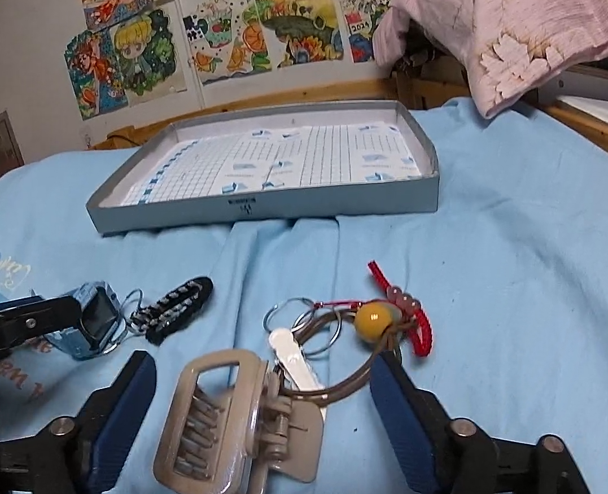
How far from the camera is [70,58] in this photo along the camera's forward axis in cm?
103.1

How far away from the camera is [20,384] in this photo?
0.496 feet

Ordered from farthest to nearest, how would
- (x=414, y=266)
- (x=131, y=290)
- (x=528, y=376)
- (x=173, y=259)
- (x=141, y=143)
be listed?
(x=141, y=143), (x=173, y=259), (x=131, y=290), (x=414, y=266), (x=528, y=376)

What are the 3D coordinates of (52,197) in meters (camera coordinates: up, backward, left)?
(0.073, -0.382, 0.340)

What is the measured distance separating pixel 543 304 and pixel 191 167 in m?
0.387

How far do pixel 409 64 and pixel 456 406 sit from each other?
0.925 meters

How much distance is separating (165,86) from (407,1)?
93.8cm

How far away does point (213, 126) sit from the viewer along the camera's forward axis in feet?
1.613

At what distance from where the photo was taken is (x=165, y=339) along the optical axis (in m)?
0.186

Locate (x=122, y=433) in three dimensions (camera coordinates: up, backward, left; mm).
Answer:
(-50, -73, 47)

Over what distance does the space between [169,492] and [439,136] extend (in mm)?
402

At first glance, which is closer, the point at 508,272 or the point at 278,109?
the point at 508,272

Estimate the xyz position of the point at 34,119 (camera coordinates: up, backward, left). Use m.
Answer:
(0.613, -1.153, 1.199)

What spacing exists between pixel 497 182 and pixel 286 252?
0.575ft

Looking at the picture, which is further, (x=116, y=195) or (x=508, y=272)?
(x=116, y=195)

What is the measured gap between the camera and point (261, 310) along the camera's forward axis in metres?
0.200

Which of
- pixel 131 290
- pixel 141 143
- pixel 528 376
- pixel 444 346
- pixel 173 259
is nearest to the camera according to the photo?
pixel 528 376

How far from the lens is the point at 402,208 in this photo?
0.271 metres

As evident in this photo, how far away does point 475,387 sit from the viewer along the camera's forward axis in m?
0.118

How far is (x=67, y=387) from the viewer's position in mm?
156

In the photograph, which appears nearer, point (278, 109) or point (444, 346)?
point (444, 346)

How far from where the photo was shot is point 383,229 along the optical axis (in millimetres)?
244

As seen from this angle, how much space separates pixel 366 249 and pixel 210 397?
0.133 meters
